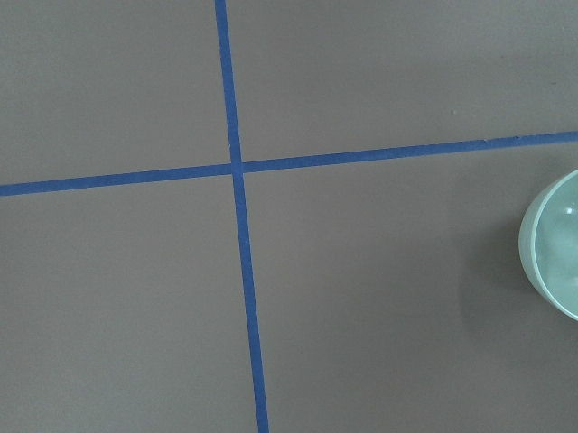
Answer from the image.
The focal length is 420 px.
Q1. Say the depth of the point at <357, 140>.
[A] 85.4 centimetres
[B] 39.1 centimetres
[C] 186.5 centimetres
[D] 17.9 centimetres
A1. [B]

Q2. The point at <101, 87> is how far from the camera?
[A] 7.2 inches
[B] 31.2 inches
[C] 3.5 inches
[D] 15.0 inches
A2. [D]

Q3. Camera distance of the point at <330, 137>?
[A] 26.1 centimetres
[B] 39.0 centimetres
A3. [B]

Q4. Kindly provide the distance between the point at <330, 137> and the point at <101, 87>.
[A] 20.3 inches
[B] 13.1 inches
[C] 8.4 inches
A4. [C]

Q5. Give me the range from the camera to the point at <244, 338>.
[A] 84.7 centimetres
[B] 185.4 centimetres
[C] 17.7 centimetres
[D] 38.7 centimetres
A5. [D]

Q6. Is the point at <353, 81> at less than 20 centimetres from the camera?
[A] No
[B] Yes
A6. [A]

